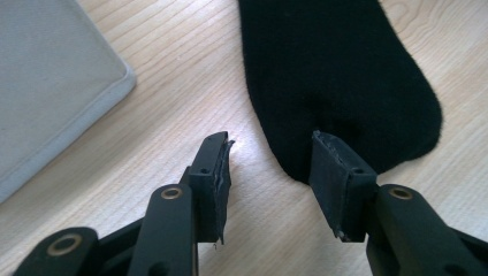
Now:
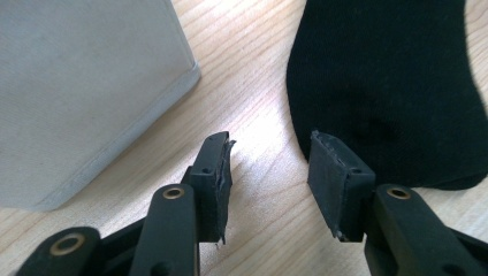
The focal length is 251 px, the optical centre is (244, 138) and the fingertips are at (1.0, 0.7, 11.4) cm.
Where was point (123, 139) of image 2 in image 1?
[49, 149]
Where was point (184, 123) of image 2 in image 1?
[117, 132]
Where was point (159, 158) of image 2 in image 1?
[88, 168]
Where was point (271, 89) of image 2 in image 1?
[205, 97]
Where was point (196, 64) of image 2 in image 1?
[128, 73]
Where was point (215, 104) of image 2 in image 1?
[149, 112]
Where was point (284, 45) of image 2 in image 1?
[221, 53]
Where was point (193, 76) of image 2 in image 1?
[126, 84]
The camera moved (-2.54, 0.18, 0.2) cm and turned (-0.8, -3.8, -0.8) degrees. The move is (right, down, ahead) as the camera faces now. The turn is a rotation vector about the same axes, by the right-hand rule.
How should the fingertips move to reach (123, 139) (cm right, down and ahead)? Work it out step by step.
Same point in image 1: (49, 149)
Lens distortion: small
With the camera's turn undone = (49, 149) rotated by (0.8, 3.8, 0.8) degrees = (74, 143)
Shift in x = 74 - 123 = -49 px
Pixels from centre = 74 - 244 = -170 px
Depth = (focal length * move right - pixels from centre * move ahead) / shift = (251 * (-2.54) - (-170) * 0.2) / (-49) = (-637.54 - (-34)) / (-49) = -603.54 / (-49) = 12.3 cm
Right of the camera = (x - centre x) * depth / focal length = (123 - 244) * 12.3 / 251 = -5.9 cm
Down from the camera = (y - centre y) * depth / focal length = (139 - 138) * 12.3 / 251 = 0.0 cm
Offset = (right, down, depth) - fingertips = (-5.9, 0.0, 12.3) - (1.0, 0.7, 11.4) = (-6.9, -0.7, 0.9) cm
Between the fingers? no
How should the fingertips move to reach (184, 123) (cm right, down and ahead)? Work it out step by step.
Same point in image 1: (117, 132)
Lens distortion: small
With the camera's turn undone = (117, 132) rotated by (0.8, 3.8, 0.8) degrees = (137, 127)
Shift in x = 137 - 184 = -47 px
Pixels from centre = 137 - 244 = -107 px
Depth = (focal length * move right - pixels from centre * move ahead) / shift = (251 * (-2.54) - (-107) * 0.2) / (-47) = (-637.54 - (-21.4)) / (-47) = -616.14 / (-47) = 13.1 cm
Right of the camera = (x - centre x) * depth / focal length = (184 - 244) * 13.1 / 251 = -3.1 cm
Down from the camera = (y - centre y) * depth / focal length = (123 - 138) * 13.1 / 251 = -0.8 cm
Offset = (right, down, depth) - fingertips = (-3.1, -0.8, 13.1) - (1.0, 0.7, 11.4) = (-4.1, -1.5, 1.7) cm
Between the fingers? no
